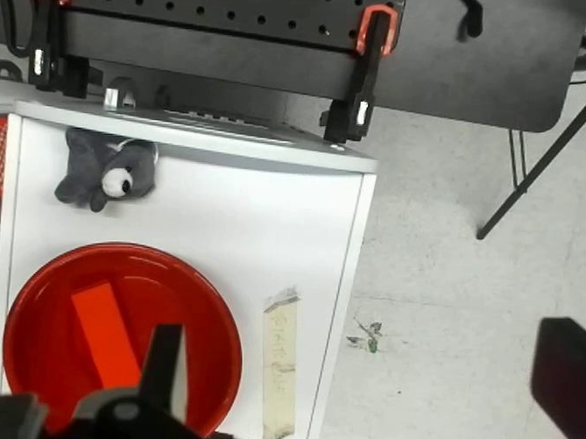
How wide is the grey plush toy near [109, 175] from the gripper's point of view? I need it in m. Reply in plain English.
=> A grasp on the grey plush toy near [109, 175] requires a jaw opening of about 0.055 metres.
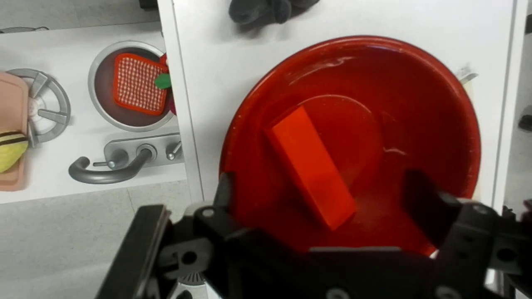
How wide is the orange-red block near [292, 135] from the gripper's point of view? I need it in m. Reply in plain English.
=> A grasp on the orange-red block near [292, 135] requires a jaw opening of about 0.029 metres.
